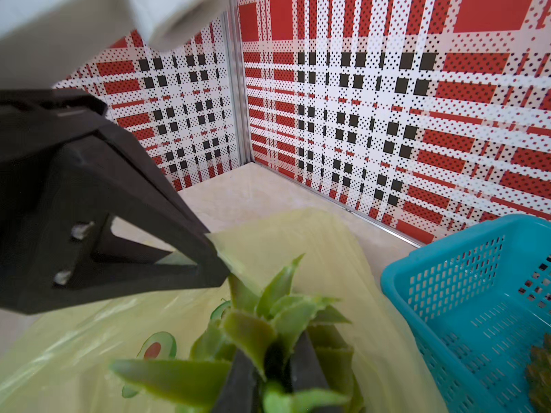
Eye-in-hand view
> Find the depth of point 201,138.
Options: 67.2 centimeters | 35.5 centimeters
67.2 centimeters
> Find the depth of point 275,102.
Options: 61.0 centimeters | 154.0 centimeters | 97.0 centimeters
61.0 centimeters
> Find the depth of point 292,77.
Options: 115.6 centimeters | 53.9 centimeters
53.9 centimeters
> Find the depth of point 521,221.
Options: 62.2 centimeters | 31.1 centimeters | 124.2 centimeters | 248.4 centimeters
31.1 centimeters
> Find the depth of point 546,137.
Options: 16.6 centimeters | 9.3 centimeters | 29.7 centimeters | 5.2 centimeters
29.7 centimeters
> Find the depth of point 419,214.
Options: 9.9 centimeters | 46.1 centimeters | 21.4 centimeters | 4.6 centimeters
46.1 centimeters
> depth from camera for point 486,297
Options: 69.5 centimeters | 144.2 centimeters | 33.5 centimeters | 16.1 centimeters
33.5 centimeters
